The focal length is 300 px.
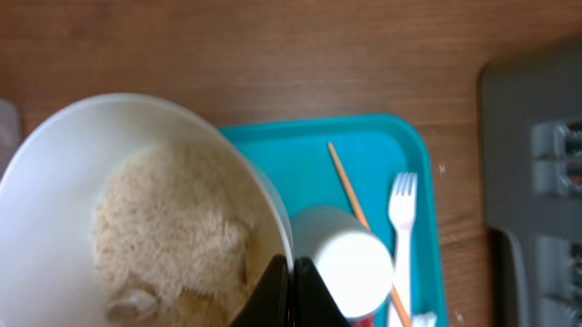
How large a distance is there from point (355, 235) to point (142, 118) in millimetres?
141

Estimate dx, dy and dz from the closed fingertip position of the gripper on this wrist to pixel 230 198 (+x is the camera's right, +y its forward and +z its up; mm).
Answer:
(-26, 36, 19)

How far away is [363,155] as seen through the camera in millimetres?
280

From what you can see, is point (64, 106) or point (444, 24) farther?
point (444, 24)

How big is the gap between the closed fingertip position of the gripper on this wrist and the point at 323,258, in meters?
0.098

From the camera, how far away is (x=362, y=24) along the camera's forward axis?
29.0 cm

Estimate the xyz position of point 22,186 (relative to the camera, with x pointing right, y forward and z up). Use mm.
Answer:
(-106, 115, -9)

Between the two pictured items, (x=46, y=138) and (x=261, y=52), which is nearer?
(x=46, y=138)

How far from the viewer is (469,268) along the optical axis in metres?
0.300

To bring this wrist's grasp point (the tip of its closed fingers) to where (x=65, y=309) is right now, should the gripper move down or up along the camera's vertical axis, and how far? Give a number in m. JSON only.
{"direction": "down", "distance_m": 0.028}

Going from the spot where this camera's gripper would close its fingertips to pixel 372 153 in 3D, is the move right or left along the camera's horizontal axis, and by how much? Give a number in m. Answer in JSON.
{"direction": "right", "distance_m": 0.078}

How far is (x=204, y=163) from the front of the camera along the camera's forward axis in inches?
5.19

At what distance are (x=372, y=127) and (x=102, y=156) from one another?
219 mm

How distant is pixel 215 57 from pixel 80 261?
0.197m

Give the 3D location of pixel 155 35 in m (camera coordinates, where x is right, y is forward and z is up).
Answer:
(-0.121, 0.262, 0.115)

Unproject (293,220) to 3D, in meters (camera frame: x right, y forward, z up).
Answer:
(0.001, 0.263, -0.050)

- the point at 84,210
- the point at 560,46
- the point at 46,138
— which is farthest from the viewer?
the point at 560,46

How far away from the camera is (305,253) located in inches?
7.85

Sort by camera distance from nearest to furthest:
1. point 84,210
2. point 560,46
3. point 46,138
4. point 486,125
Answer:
point 46,138 → point 84,210 → point 560,46 → point 486,125

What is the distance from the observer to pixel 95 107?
0.111 m

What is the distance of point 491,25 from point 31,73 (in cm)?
44.3

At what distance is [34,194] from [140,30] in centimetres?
19.5

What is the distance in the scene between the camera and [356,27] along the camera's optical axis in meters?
0.289

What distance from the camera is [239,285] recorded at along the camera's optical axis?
5.28 inches

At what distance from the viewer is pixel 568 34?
226 millimetres

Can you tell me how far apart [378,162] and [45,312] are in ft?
0.830

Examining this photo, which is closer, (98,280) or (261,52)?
(98,280)
